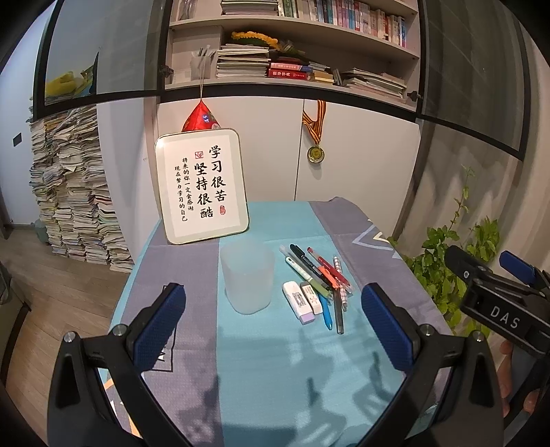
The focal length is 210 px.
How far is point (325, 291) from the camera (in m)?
0.329
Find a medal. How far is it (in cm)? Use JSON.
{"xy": [316, 154], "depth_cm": 72.3}
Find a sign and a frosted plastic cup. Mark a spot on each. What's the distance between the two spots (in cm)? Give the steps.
Sign: at (199, 166), depth ≈ 42.6 cm
Frosted plastic cup: at (247, 260), depth ≈ 30.5 cm
Difference across the image ≈ 21.7 cm
Depth difference = 42.6 − 30.5 = 12.1 cm
Straight-line distance = √(difference across the image² + depth difference²) = √(21.7² + 12.1²) = 24.8 cm
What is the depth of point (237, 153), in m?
0.456
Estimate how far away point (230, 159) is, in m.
0.451
